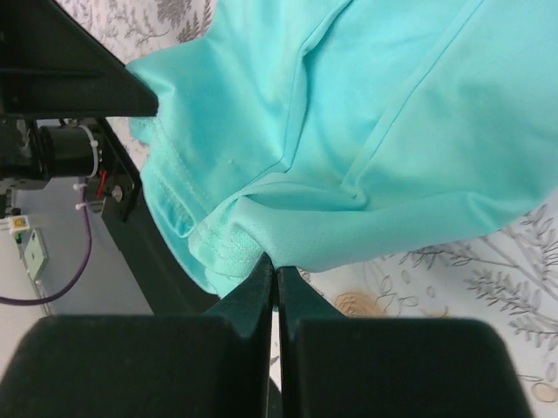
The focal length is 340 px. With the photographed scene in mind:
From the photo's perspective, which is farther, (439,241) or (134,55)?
(134,55)

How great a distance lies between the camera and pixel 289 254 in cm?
13.7

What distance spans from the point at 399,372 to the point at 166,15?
364 mm

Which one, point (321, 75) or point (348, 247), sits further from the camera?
point (321, 75)

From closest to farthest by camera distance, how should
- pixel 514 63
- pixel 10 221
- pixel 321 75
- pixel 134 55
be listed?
pixel 514 63 < pixel 321 75 < pixel 134 55 < pixel 10 221

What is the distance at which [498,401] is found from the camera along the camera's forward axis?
0.094ft

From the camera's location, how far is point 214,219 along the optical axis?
0.584 ft

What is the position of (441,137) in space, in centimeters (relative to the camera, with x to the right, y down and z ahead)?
(7.9, -3.7, 16.6)

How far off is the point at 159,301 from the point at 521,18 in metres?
0.390

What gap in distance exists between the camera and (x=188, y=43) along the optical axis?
0.233 metres

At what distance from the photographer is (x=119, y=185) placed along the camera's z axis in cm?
40.9

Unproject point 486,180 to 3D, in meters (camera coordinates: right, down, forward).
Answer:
(0.096, -0.015, 0.157)

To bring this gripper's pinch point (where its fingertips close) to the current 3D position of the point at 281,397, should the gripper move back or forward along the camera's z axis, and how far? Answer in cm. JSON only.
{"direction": "back", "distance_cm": 8.5}

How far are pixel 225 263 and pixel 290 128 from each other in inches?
4.01

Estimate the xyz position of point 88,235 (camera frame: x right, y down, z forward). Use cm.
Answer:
(-27.9, 3.3, 49.7)

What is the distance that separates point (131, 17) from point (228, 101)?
8.36 inches

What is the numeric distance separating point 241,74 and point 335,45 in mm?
69

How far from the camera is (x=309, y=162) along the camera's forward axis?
0.741 feet

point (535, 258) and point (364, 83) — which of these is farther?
point (364, 83)

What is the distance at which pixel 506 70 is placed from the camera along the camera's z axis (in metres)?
0.147

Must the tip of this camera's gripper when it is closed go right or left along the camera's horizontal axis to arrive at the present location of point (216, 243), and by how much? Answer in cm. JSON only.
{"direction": "left", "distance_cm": 3.1}

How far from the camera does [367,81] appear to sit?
193 millimetres

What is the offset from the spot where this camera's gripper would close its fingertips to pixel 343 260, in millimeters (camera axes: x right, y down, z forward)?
(30, 2, 3)

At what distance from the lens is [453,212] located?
156 mm

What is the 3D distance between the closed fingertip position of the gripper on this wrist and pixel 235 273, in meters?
0.030

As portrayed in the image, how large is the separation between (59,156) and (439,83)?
39.5 centimetres

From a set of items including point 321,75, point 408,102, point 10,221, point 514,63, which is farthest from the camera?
point 10,221
